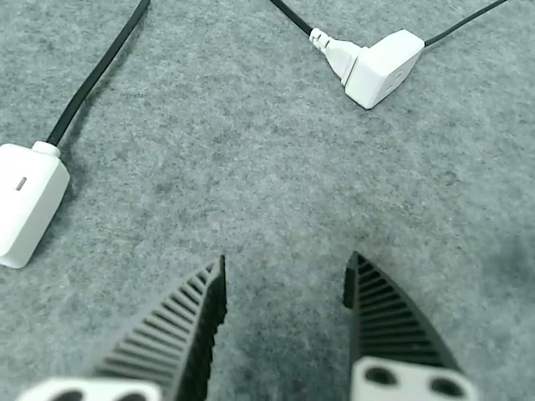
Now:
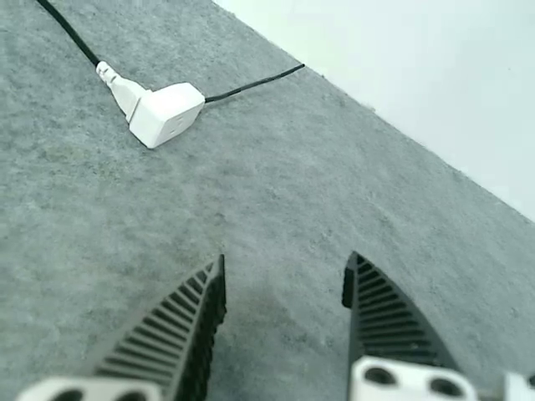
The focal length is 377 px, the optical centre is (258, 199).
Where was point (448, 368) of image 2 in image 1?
on the gripper
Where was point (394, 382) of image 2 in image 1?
on the gripper
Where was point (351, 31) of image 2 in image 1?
out of view
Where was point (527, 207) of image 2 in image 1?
out of view
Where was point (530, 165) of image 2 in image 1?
out of view
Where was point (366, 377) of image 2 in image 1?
on the gripper
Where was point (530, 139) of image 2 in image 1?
out of view
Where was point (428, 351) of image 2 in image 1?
on the gripper
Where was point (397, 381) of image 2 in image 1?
on the gripper
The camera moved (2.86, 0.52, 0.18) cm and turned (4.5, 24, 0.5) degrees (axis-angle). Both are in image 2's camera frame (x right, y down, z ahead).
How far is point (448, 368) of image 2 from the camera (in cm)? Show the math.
Match in image 1: it moves with the camera, so can't triangulate
Depth ~ 7.9 cm
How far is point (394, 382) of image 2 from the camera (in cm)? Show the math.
Match in image 1: it moves with the camera, so can't triangulate
Depth ~ 7.7 cm
